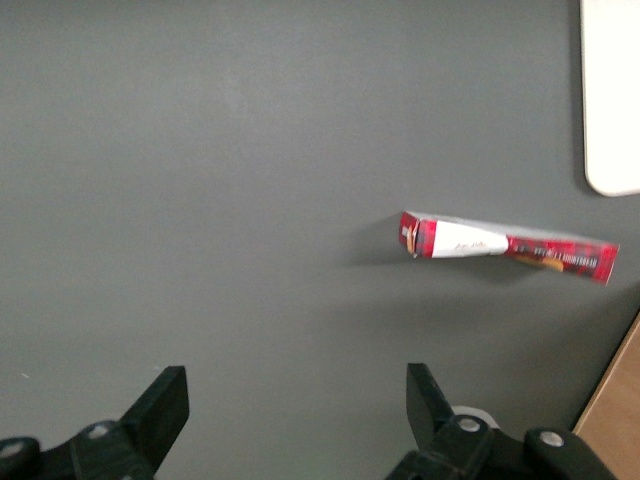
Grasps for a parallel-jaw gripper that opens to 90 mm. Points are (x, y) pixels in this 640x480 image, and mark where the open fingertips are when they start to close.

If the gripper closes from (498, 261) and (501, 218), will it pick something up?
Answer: Yes

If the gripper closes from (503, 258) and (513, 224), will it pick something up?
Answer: Yes

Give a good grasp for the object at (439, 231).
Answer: [[500, 260], [509, 222]]

